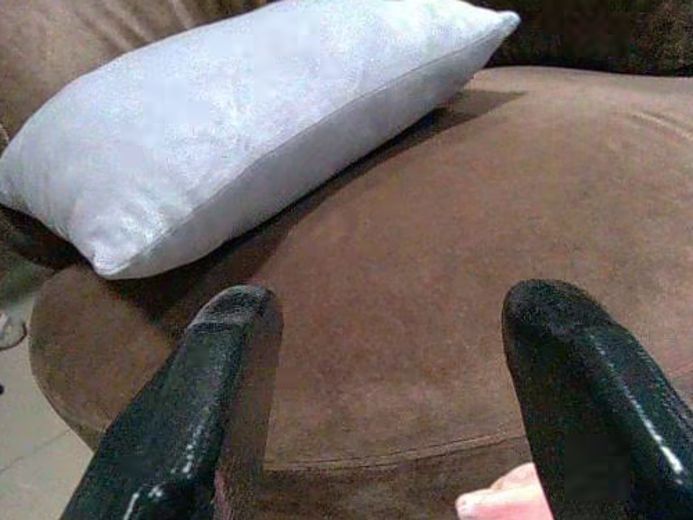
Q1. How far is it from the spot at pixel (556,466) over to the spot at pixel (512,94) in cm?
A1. 55.7 cm

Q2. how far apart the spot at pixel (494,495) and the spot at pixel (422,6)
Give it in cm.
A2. 38.6 cm

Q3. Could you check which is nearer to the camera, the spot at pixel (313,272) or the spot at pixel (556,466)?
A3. the spot at pixel (556,466)

